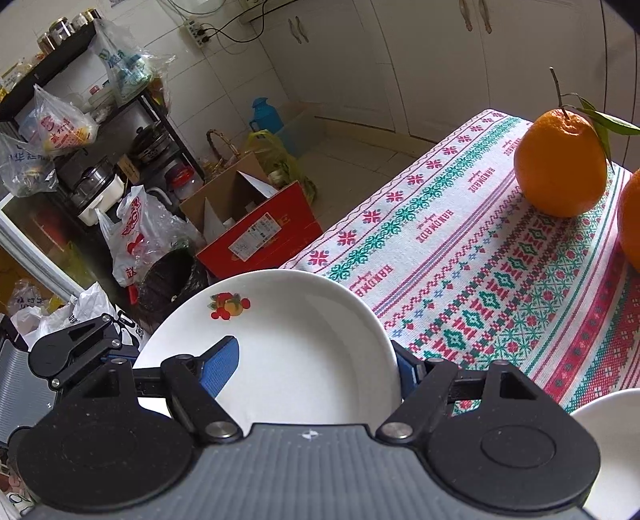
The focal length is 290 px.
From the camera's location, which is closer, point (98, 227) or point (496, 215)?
point (496, 215)

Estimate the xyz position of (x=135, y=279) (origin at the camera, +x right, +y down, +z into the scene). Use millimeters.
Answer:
(-687, 20, 1033)

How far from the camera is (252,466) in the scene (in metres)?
0.047

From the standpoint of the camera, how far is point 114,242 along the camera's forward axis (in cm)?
99.0

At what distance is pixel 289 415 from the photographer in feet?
0.461

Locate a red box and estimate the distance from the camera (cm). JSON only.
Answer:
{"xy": [260, 236], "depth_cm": 73.1}

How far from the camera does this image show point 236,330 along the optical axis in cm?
17.5

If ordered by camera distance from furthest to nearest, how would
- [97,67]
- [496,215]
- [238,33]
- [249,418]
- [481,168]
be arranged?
[238,33]
[97,67]
[481,168]
[496,215]
[249,418]

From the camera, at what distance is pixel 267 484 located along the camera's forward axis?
42mm

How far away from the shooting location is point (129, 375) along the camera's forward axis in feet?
0.246

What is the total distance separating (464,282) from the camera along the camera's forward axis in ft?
0.572

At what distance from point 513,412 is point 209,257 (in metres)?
0.703

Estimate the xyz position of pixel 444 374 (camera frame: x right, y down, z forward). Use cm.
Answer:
(4.2, 3.1, 8.3)

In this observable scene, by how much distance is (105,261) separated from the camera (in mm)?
1103

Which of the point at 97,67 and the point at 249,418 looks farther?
the point at 97,67

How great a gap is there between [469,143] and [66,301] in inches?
41.87

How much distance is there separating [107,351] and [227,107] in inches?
61.68

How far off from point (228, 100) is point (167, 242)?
0.911 meters
